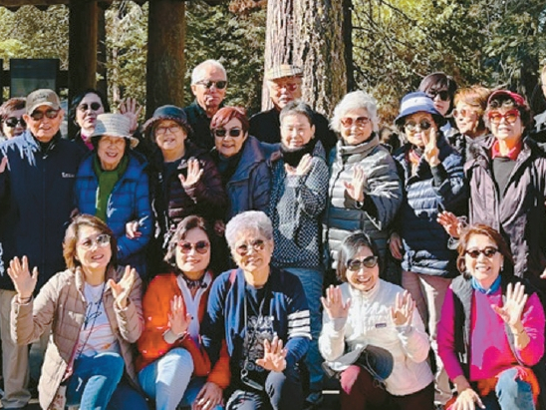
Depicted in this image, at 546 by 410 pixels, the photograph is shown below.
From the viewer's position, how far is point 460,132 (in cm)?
629

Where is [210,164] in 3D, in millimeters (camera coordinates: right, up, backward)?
(-347, 229, -5922)

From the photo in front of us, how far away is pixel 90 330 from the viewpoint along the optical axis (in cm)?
541

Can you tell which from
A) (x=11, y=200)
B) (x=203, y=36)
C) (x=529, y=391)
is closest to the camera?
(x=529, y=391)

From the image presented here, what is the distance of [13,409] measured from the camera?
5933 mm

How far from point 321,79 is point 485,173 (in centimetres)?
386

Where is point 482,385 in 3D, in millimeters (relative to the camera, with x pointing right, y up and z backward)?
(1044, -898, -5207)

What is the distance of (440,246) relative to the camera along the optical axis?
5700mm

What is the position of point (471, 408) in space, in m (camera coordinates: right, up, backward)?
(0.97, -0.99, -5.09)

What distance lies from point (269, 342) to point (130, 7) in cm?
1979

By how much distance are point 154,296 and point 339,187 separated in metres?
1.15

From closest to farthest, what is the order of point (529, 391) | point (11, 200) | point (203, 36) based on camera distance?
point (529, 391) → point (11, 200) → point (203, 36)

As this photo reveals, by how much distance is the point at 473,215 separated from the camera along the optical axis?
5698 millimetres

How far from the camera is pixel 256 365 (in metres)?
5.41

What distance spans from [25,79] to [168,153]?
498 cm

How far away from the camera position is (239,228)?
5318mm

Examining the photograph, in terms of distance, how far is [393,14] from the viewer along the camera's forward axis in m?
20.4

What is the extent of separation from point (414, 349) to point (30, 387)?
2.61 metres

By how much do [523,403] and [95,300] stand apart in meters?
2.20

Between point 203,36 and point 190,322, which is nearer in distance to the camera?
point 190,322

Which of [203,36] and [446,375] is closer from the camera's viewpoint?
[446,375]

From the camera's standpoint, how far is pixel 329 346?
5212 mm
